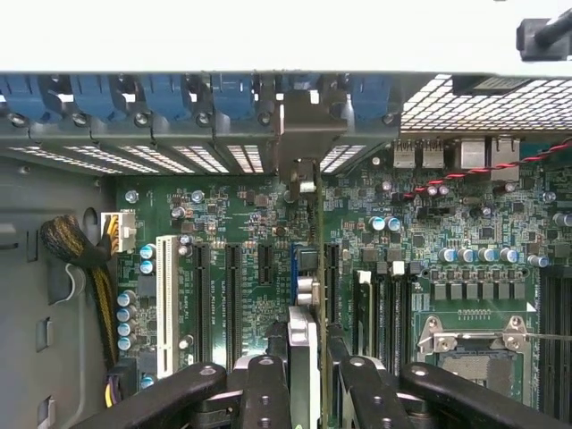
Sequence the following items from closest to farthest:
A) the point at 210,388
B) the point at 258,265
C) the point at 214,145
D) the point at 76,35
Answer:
the point at 76,35 → the point at 210,388 → the point at 214,145 → the point at 258,265

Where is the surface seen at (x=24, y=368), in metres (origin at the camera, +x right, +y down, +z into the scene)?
(-0.115, 0.066, 0.154)

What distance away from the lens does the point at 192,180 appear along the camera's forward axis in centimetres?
22.5

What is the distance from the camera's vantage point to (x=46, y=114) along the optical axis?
0.108m

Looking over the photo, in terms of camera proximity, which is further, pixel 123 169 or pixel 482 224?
pixel 482 224

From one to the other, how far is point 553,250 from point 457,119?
0.130 m

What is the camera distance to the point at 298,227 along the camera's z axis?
0.227 metres

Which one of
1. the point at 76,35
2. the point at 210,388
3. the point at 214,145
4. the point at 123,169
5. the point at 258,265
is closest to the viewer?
the point at 76,35

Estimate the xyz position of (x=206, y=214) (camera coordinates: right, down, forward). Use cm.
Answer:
(-5.0, -0.2, 22.5)

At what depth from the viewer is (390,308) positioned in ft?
0.744

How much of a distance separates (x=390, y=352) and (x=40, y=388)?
0.194 metres

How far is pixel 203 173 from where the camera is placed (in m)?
0.216

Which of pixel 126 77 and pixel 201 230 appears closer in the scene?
pixel 126 77

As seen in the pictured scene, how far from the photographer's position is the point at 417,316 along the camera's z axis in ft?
0.749

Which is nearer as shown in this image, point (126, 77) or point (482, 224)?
point (126, 77)

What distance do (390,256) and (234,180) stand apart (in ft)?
0.363

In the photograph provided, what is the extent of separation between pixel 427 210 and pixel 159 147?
0.162 meters

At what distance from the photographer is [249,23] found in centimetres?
7.4

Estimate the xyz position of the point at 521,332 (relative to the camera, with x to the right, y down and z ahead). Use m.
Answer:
(0.156, 0.075, 0.230)

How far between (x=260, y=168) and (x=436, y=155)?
0.108 m

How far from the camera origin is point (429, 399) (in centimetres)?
9.6

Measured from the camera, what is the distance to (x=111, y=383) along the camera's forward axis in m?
0.199

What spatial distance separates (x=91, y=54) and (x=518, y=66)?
0.093 m
